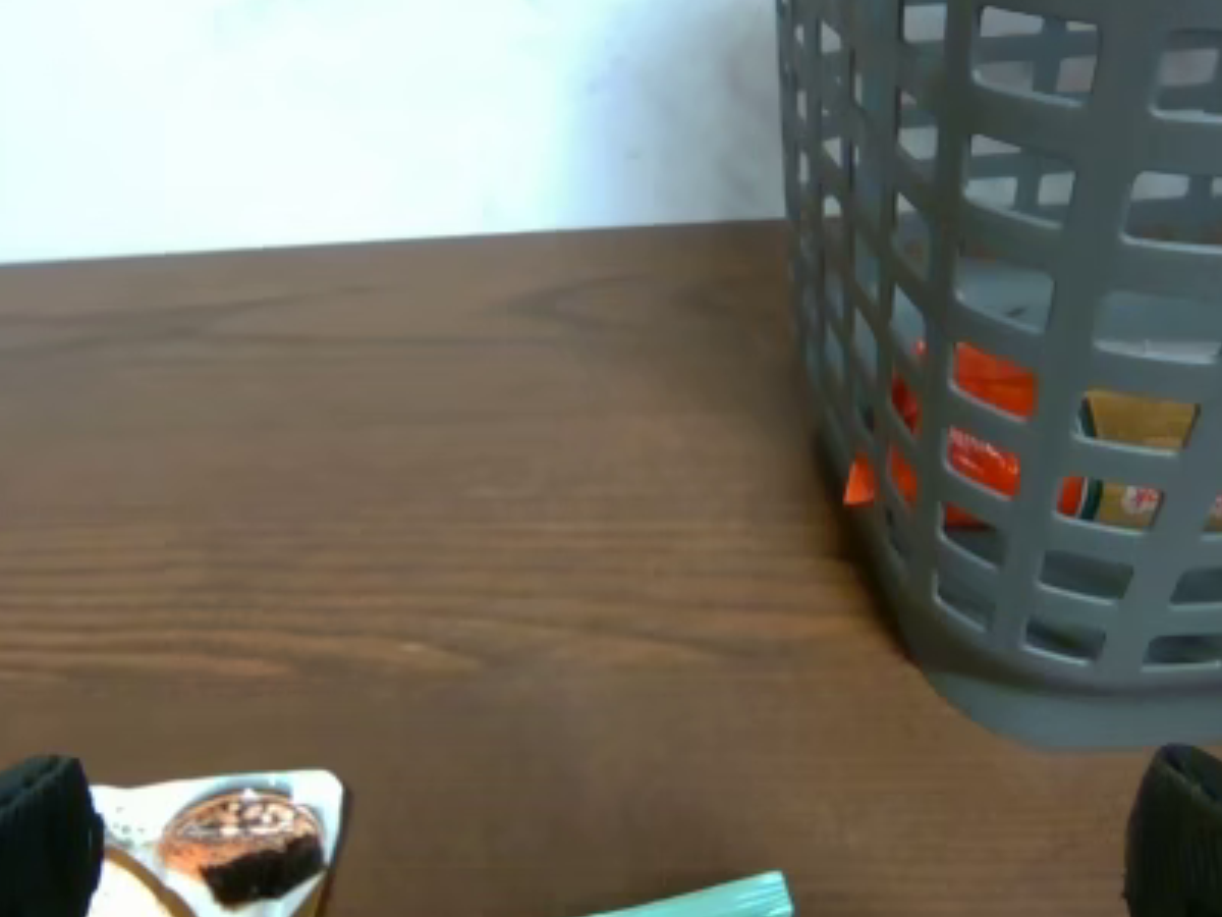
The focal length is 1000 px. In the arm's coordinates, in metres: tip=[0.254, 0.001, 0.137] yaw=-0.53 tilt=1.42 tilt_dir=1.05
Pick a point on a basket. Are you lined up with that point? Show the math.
Basket: at (1156, 126)
Where the gripper would land if lowered straight down: below the image
Gap right in the image ≈ 0.099 m
Gap up in the image ≈ 0.106 m
Image right, in the arm's axes = (cos(yaw), sin(yaw)) = (cos(-0.53), sin(-0.53)) = (0.863, -0.506)
Image up, in the arm's axes = (-sin(yaw), cos(yaw)) = (0.506, 0.863)
Move = gap right × image right + gap up × image up = 0.099 × (0.863, -0.506) + 0.106 × (0.506, 0.863) = (0.139, 0.041) m
New position = tip + move = (0.254, 0.001) + (0.139, 0.041) = (0.393, 0.042) m
Length of the move = √(0.139² + 0.041²) = 0.145 m
Lined up (within 0.02 m)? 0.145 ≥ 0.02, so no
